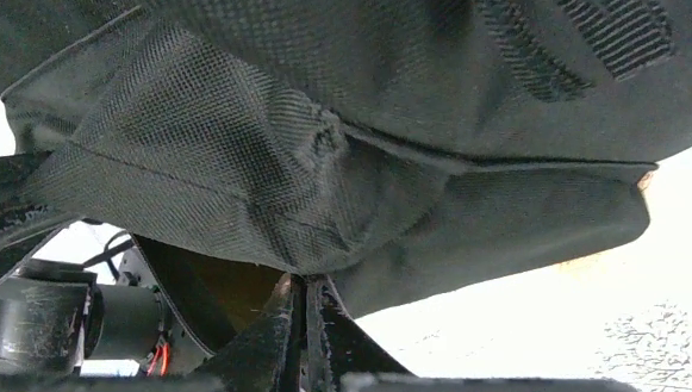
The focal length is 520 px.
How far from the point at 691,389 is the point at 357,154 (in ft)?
0.539

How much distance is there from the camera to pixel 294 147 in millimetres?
117

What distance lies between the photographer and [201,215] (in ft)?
0.412

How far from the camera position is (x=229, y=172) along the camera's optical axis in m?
0.120

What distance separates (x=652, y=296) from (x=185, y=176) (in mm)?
186

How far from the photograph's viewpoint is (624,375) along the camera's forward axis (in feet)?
0.680

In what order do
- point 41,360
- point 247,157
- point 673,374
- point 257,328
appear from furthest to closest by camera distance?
point 41,360
point 673,374
point 247,157
point 257,328

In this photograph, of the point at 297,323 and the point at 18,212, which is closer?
the point at 297,323

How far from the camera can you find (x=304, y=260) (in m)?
0.123

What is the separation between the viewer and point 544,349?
9.03 inches

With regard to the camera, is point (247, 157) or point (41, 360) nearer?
point (247, 157)

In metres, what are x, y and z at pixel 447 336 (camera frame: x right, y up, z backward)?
(0.051, -0.072, -0.262)

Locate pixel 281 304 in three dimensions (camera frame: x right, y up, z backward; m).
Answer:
(-0.014, -0.024, -0.112)

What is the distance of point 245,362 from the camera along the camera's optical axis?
8.0 cm

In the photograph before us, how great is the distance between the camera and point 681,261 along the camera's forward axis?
0.204 metres

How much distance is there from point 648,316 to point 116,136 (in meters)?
0.203

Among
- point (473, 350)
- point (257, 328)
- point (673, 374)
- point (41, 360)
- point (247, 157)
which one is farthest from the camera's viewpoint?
point (41, 360)

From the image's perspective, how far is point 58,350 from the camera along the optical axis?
0.340 metres

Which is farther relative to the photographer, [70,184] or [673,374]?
[673,374]

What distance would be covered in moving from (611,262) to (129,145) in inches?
7.62

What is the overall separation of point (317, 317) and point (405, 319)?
18.4cm

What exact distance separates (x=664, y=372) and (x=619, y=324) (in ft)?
0.073

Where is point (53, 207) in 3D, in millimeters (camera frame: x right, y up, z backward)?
(-80, -3, -135)
